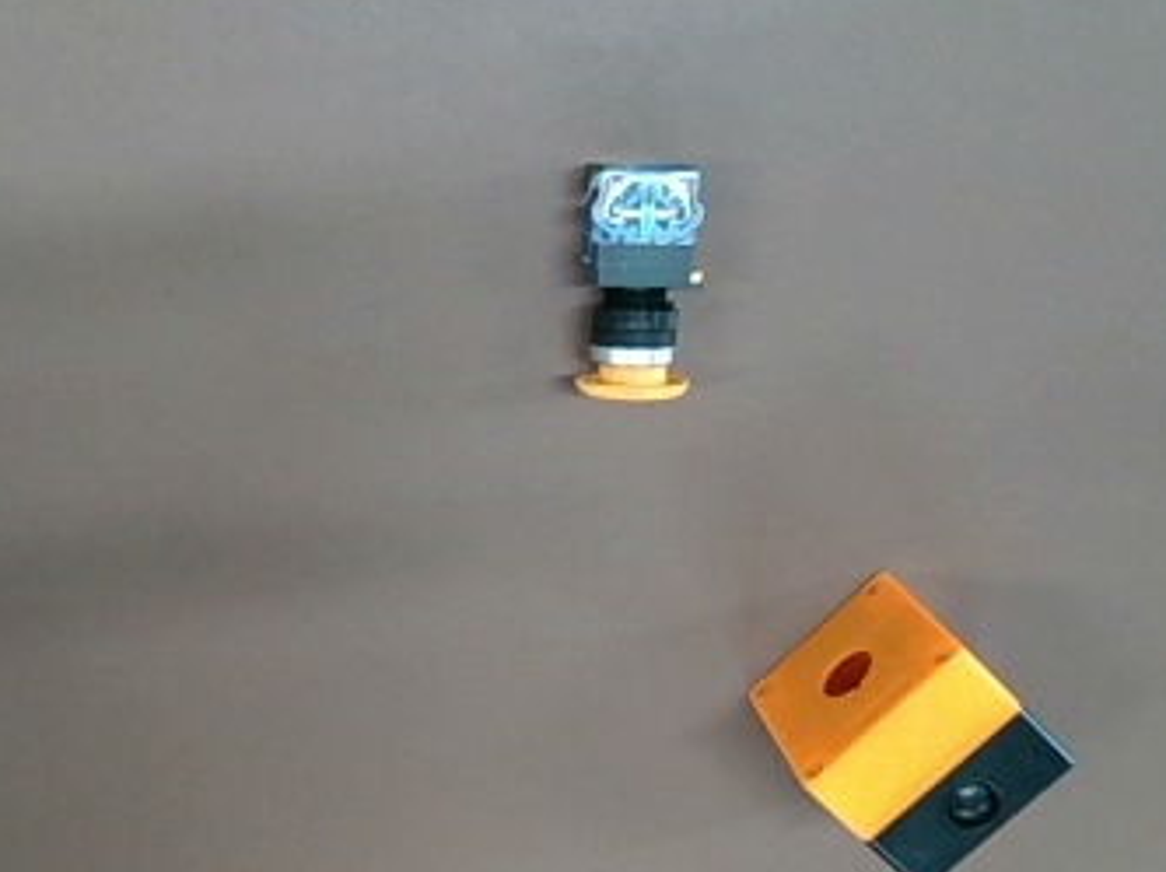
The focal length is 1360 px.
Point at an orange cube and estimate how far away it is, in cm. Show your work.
Pixel: (905, 723)
Endpoints: (811, 636), (990, 832)
Span in the image = sqrt((990 - 811)^2 + (832 - 636)^2) = 265 px
Actual span ≈ 9.4 cm
Depth = focal length * actual span / span in the image = 1360 * 9.4 / 265 = 48.2 cm
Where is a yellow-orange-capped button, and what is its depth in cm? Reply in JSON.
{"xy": [639, 278], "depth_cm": 44.3}
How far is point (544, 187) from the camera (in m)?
0.458
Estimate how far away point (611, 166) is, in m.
0.453
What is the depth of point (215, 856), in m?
0.538
